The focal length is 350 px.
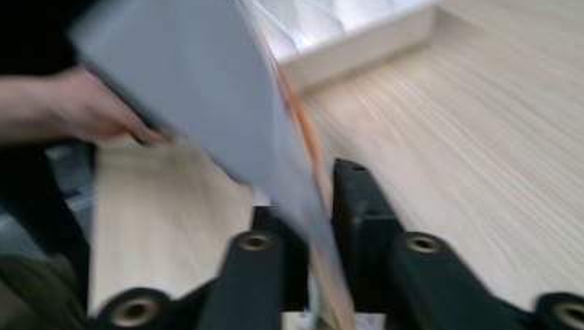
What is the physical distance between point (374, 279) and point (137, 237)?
24.7cm

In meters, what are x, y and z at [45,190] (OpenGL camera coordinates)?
(-0.329, -0.034, -0.457)

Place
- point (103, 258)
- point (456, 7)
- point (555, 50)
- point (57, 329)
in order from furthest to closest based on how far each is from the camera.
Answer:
point (456, 7)
point (555, 50)
point (57, 329)
point (103, 258)

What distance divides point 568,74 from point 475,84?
74mm

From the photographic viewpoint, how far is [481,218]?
230mm

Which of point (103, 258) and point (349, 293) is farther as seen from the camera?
point (103, 258)

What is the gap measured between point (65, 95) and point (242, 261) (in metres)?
0.272

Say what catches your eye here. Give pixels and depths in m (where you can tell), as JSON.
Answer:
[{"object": "bag", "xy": [209, 73]}, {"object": "white divided tray", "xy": [345, 7], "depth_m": 0.420}]

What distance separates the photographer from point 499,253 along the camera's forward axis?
21.3 cm

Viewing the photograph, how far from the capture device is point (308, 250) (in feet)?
0.251

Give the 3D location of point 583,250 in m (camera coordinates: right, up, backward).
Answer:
(0.168, -0.049, -0.205)

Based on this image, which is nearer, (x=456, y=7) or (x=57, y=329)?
(x=57, y=329)

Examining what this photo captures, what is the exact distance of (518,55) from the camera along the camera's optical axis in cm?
33.6

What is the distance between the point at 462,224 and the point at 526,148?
86 millimetres

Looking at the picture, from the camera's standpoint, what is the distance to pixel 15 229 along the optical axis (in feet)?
4.001

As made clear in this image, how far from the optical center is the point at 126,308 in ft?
0.185

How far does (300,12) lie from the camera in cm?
42.1

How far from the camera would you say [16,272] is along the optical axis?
340mm
